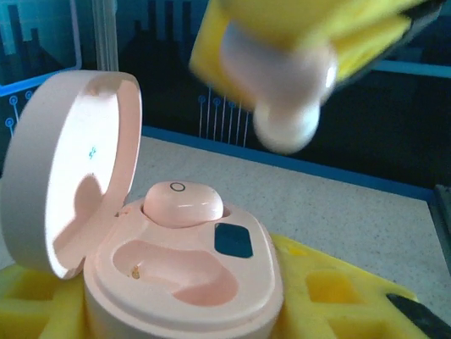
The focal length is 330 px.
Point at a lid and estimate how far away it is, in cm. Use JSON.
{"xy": [70, 164], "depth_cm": 7.0}
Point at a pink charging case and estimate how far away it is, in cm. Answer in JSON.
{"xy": [175, 264], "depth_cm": 6.7}
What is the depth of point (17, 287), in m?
0.06
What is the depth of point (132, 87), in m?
0.09
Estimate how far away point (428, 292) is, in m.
0.39
